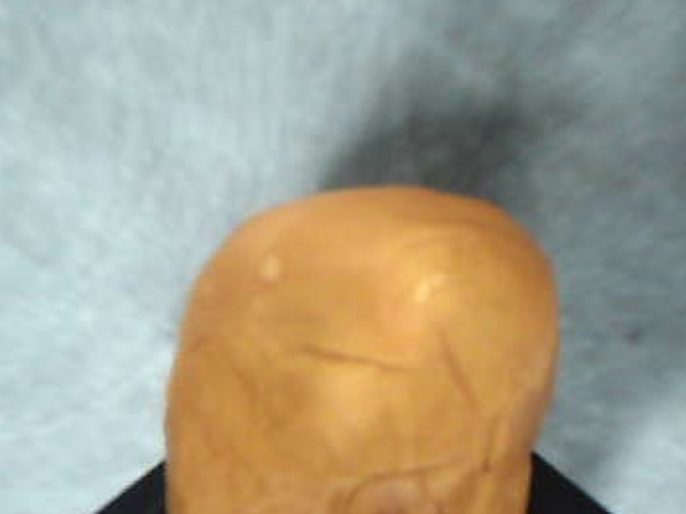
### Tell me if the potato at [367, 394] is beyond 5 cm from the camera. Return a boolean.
true

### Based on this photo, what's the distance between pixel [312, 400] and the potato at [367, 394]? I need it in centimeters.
0.6 cm

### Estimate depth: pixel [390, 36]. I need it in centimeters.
13.7 cm

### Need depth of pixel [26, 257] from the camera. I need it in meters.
0.158 m

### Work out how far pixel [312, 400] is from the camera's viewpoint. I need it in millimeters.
94 mm

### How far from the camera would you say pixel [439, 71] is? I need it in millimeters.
137 mm

